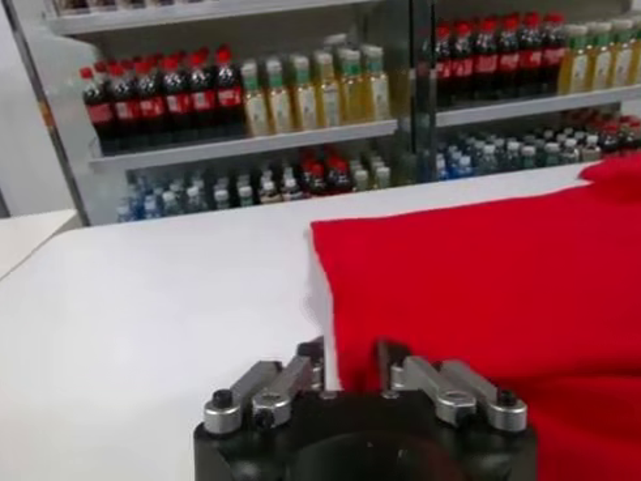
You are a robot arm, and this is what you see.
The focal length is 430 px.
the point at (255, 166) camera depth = 152.8cm
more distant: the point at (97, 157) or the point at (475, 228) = the point at (97, 157)
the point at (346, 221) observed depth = 43.3cm
